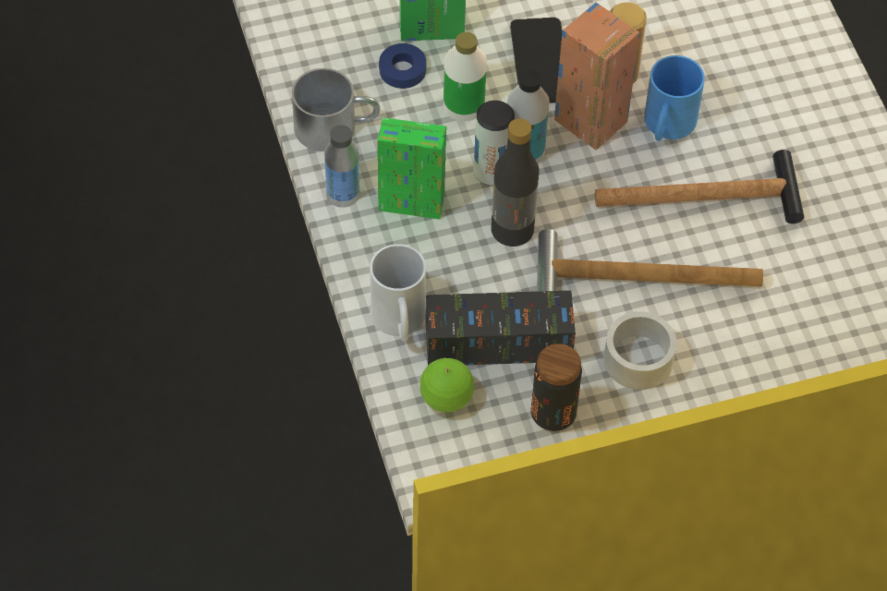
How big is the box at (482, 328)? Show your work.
True size ≈ 19.5 cm
Endpoints: (426, 330), (574, 325)
Apparent size = sqrt((574 - 426)^2 + (330 - 325)^2) = 148 px
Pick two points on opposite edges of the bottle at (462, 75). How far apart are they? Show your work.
True size ≈ 5.7 cm
Endpoints: (445, 75), (485, 77)
Apparent size = sqrt((485 - 445)^2 + (77 - 75)^2) = 40 px
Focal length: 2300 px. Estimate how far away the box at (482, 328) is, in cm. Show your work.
Depth = focal length * true size / apparent size = 2300 * 19.5 / 148 = 303.0 cm
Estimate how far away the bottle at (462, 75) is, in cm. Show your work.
Depth = focal length * true size / apparent size = 2300 * 5.7 / 40 = 327.8 cm
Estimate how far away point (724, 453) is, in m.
2.87
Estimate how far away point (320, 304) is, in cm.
417.2
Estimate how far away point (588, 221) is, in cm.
320.9
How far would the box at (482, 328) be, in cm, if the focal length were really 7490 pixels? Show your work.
Depth = focal length * true size / apparent size = 7490 * 19.5 / 148 = 986.9 cm
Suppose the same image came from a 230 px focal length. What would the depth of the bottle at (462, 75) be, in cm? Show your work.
Depth = focal length * true size / apparent size = 230 * 5.7 / 40 = 32.8 cm
